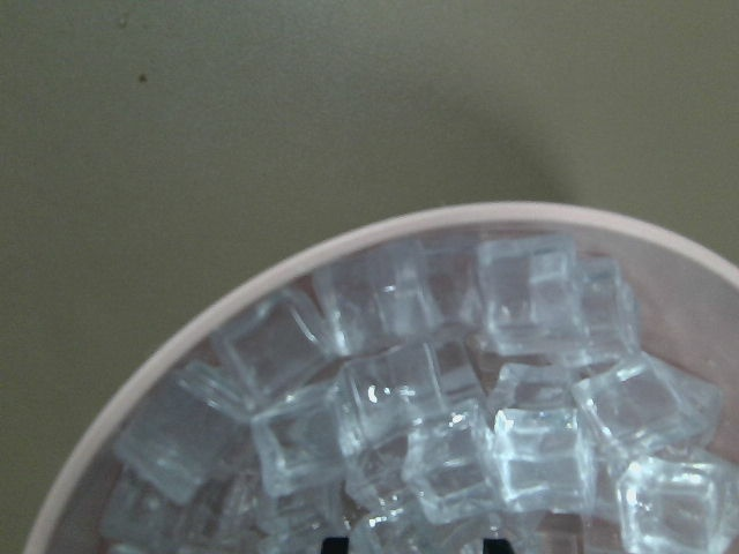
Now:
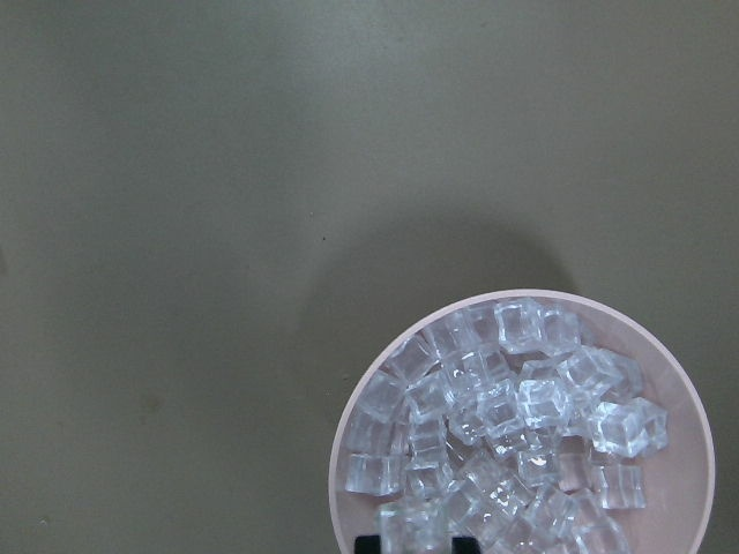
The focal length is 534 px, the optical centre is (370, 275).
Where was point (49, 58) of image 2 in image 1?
out of view
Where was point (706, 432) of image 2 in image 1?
out of view
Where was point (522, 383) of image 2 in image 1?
[500, 414]
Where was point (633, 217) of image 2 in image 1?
[693, 140]
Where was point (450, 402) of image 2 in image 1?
[354, 448]
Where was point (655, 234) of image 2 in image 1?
[719, 175]
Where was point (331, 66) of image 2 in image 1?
out of view
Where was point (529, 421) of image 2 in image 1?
[507, 494]
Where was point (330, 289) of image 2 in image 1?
[146, 185]
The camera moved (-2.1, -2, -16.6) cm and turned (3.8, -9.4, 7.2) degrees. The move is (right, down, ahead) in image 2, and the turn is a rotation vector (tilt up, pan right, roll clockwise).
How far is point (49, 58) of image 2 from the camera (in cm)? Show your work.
In image 1: out of view, so can't triangulate
Depth by eye ≈ 34.1 cm
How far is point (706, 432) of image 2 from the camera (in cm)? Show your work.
In image 1: out of view, so can't triangulate
Depth by eye ≈ 27.3 cm
